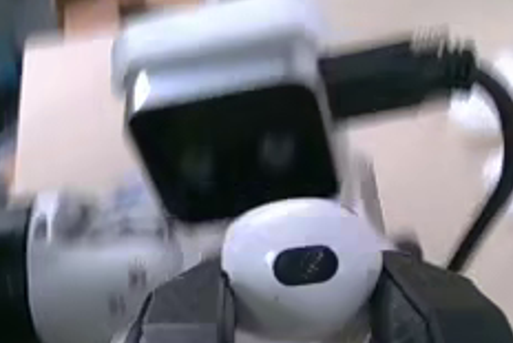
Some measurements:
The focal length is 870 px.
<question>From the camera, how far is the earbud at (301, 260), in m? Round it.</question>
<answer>It's roughly 0.10 meters from the lens.</answer>
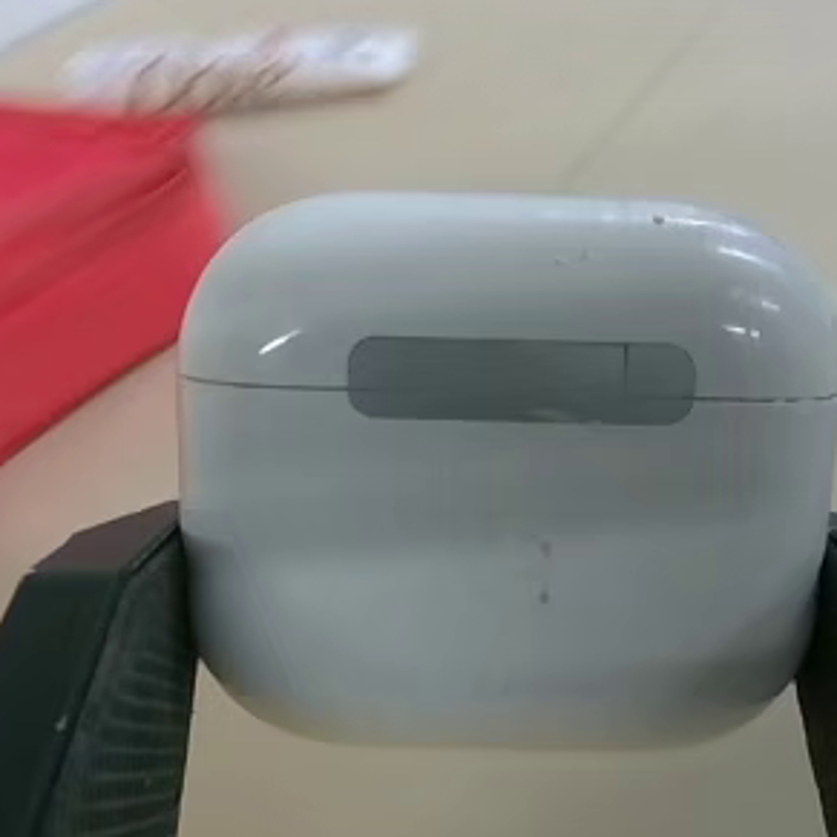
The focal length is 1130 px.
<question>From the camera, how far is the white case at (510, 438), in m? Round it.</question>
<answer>It's roughly 0.09 meters from the lens.</answer>
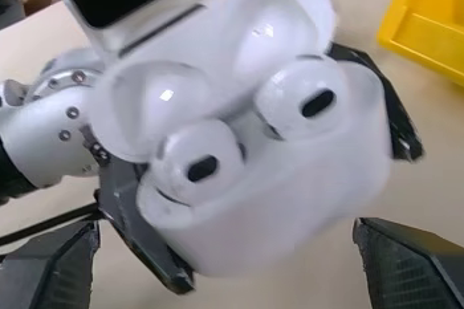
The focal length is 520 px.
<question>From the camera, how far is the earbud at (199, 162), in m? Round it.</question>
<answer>It's roughly 0.11 meters from the lens.</answer>
